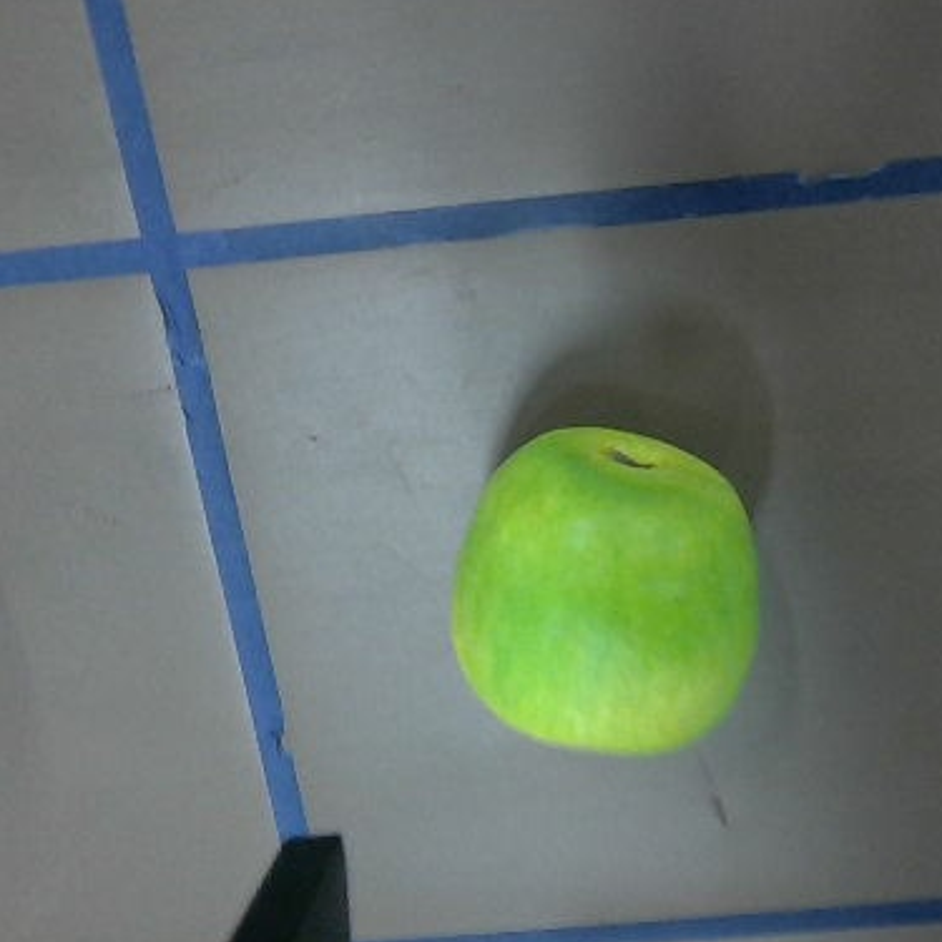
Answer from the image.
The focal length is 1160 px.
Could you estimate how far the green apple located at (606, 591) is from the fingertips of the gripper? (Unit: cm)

11.4 cm

